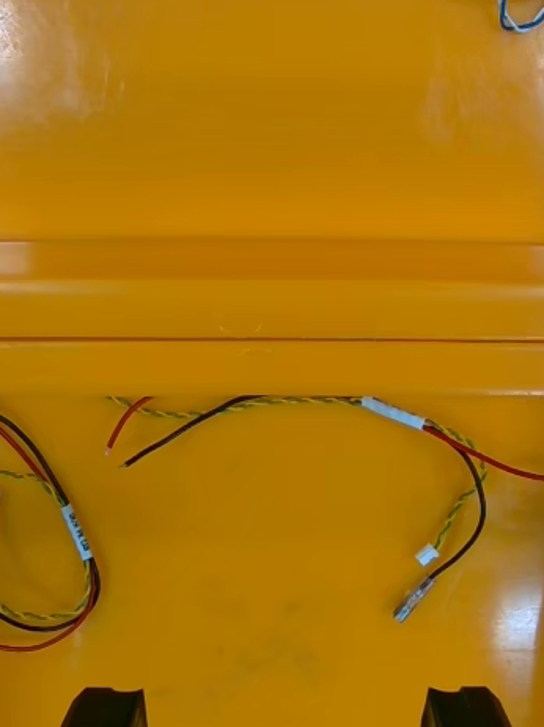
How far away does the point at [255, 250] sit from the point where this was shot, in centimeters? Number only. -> 20.1
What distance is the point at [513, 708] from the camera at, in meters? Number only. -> 0.272
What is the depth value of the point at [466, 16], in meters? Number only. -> 0.199
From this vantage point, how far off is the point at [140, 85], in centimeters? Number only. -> 20.5
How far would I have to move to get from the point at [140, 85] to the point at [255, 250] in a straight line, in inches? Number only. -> 2.5
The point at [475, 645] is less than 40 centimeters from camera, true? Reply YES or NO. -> YES
